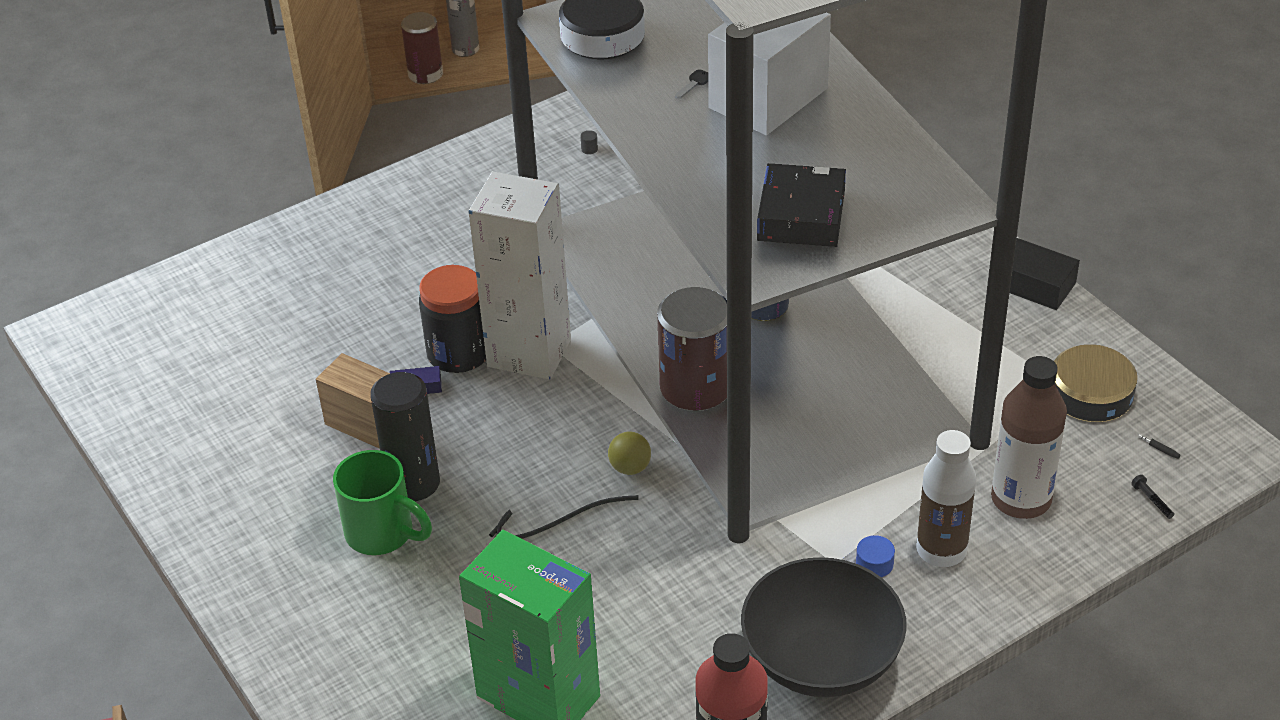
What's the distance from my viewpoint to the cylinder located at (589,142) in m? 2.32
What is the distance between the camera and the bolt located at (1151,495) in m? 1.91
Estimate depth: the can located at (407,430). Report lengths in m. 1.87
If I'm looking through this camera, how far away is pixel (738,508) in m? 1.86
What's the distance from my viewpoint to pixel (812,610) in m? 1.82
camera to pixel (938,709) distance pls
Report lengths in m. 2.67
